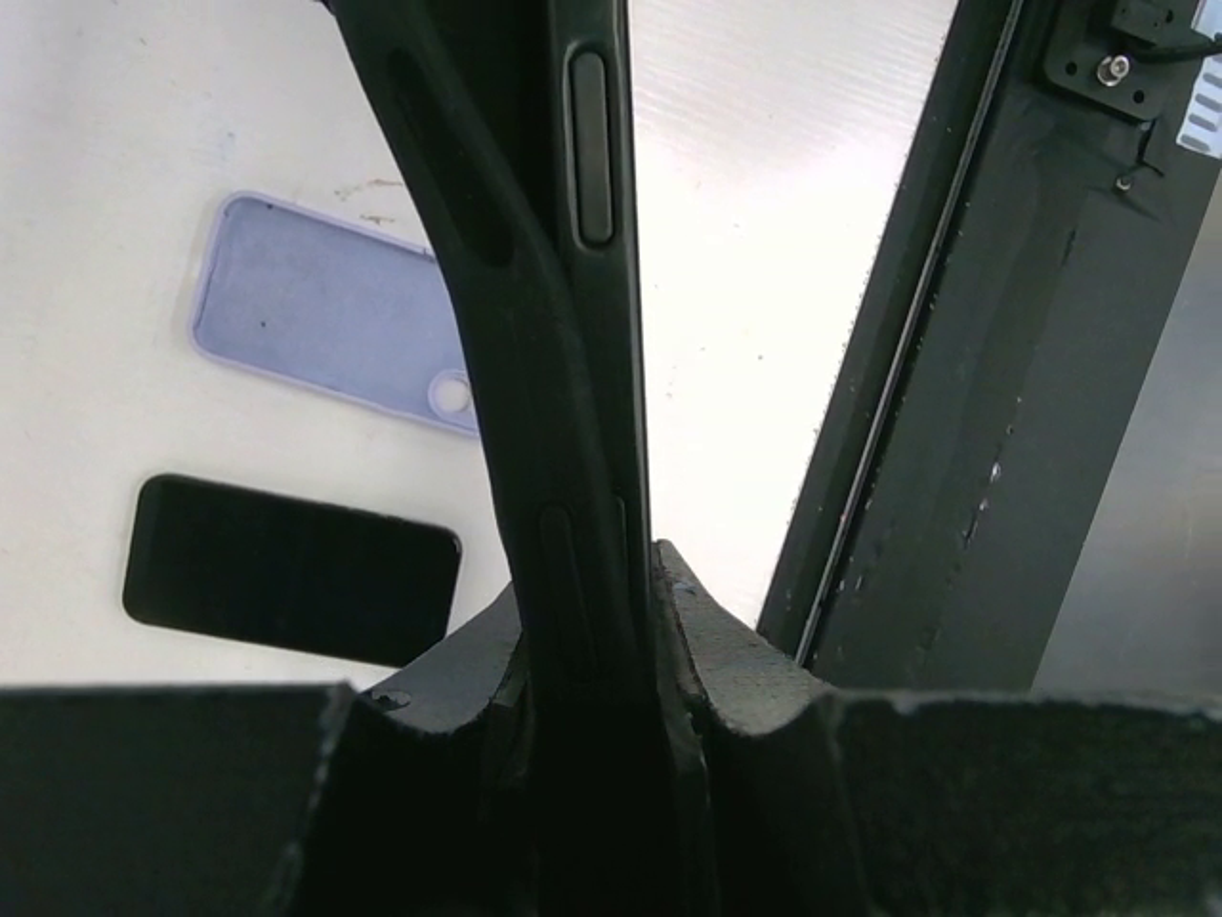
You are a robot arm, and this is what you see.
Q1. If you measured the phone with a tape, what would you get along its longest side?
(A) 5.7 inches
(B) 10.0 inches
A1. A

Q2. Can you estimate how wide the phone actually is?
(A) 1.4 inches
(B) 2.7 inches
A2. B

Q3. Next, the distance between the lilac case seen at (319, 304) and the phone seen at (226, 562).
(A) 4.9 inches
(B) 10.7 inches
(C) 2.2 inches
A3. A

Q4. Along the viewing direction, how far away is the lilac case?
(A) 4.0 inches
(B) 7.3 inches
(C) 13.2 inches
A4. C

